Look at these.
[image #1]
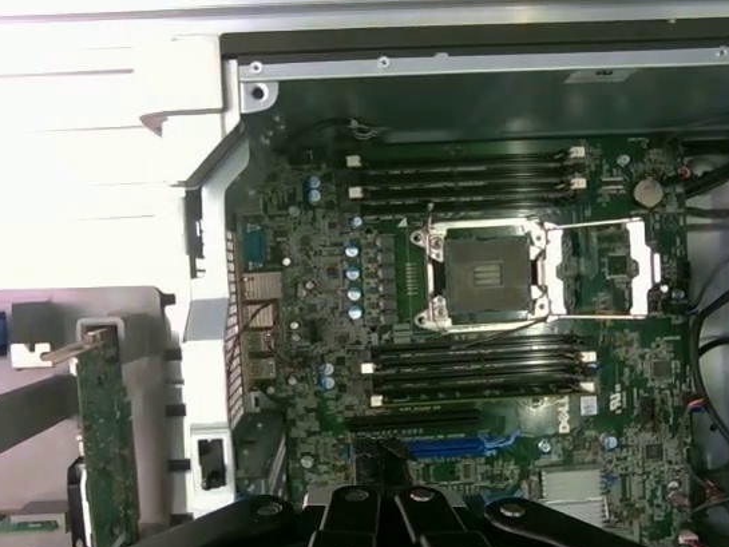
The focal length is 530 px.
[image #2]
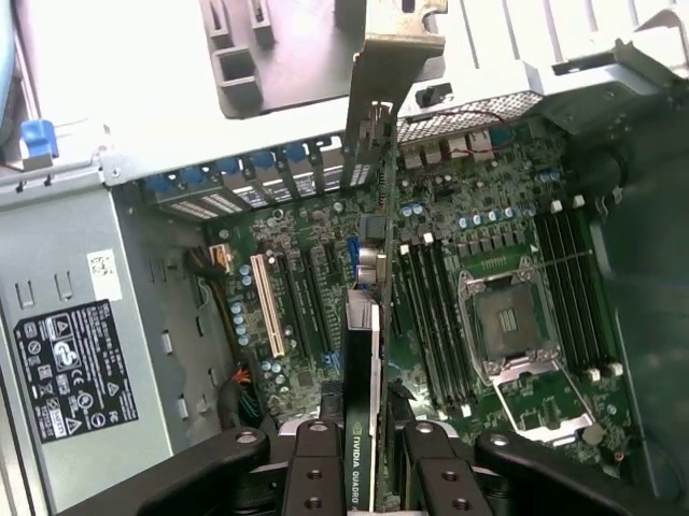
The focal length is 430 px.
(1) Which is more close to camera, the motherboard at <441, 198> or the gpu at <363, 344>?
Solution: gpu
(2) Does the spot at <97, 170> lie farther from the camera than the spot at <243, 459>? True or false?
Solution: True
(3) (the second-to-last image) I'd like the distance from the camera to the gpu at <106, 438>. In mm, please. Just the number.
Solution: 307
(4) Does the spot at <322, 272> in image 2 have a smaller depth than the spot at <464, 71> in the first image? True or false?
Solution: False
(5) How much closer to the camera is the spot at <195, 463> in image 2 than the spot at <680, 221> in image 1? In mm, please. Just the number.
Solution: 282
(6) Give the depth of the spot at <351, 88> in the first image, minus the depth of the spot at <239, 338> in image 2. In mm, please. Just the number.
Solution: -125
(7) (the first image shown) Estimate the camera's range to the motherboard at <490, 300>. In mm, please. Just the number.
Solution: 359
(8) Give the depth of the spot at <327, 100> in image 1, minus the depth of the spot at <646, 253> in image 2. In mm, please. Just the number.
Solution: -63
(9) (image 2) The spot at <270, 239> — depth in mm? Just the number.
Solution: 363
